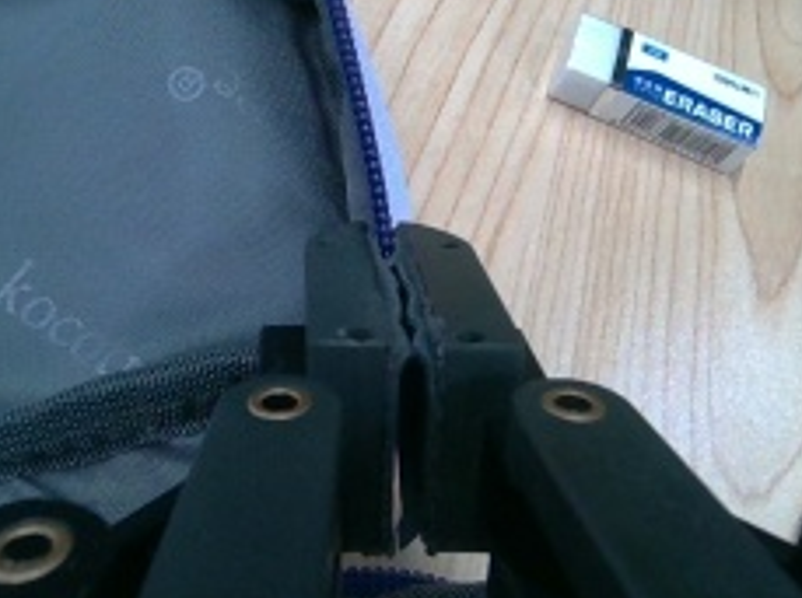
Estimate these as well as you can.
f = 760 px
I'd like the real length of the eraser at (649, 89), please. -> 4 centimeters or so.
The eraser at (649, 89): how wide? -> Around 2 centimeters, I'd say.
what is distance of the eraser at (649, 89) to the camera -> That's 15 centimeters.
